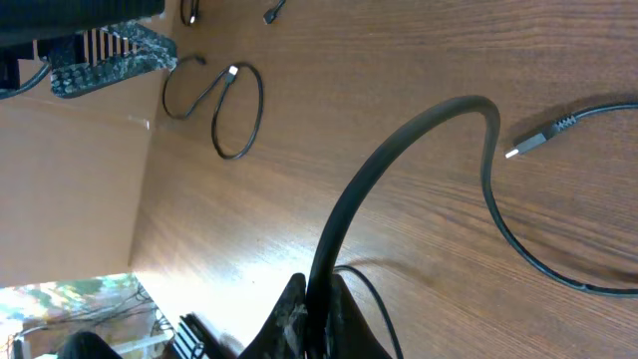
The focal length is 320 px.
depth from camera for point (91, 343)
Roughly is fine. 1.61 meters
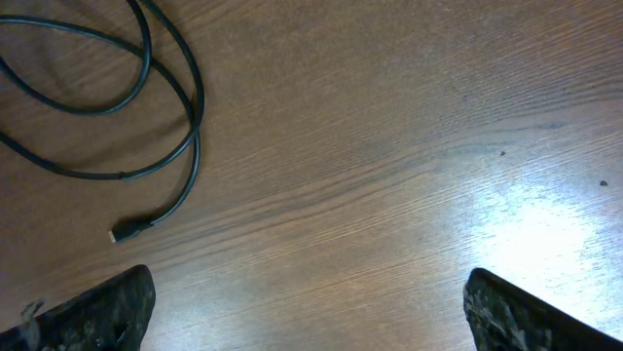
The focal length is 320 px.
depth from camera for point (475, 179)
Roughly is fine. 0.26 meters
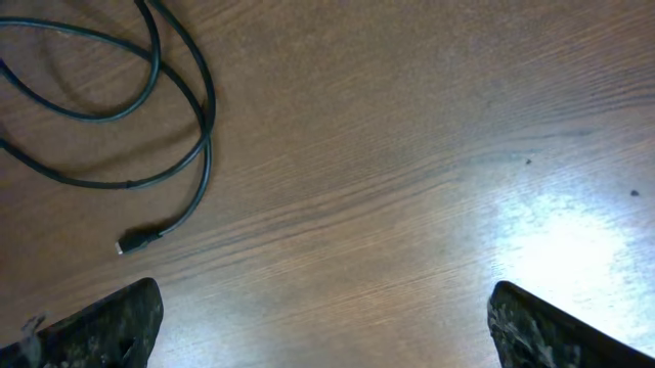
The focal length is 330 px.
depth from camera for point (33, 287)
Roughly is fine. 0.32 meters
